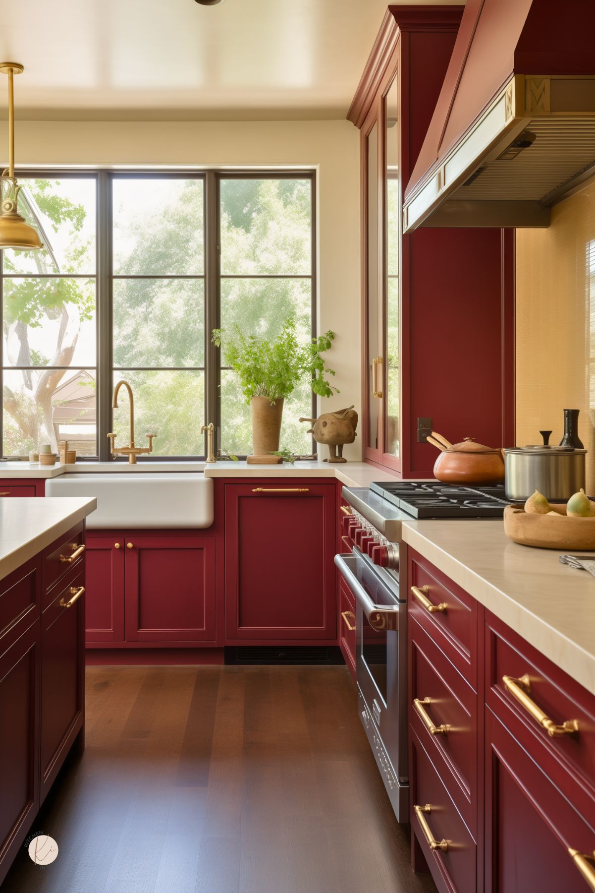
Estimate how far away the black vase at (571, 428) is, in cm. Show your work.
Endpoints: (572, 409), (571, 448)
True span ≈ 10.6 cm
Span in the image = √((572 − 571)² + (448 − 409)²) = 39 px
Focal length ≈ 750 px
Depth = focal length × true span ÷ span in the image = 750 × 10.6 ÷ 39 = 203.8 cm
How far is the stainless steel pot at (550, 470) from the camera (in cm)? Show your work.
Endpoints: (504, 474), (585, 474)
True span ≈ 19.7 cm
Span in the image = 585 − 504 = 81 px
Depth = focal length × true span ÷ span in the image = 750 × 19.7 ÷ 81 = 182.4 cm
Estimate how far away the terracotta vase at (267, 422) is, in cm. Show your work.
Endpoints: (266, 396), (261, 455)
True span ≈ 32.0 cm
Span in the image = √((266 − 261)² + (455 − 396)²) = 59 px
Depth = focal length × true span ÷ span in the image = 750 × 32.0 ÷ 59 = 406.8 cm
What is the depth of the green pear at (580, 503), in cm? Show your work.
Endpoints: (582, 488), (582, 517)
True span ≈ 5.8 cm
Span in the image = 517 − 488 = 29 px
Depth = focal length × true span ÷ span in the image = 750 × 5.8 ÷ 29 = 150.0 cm
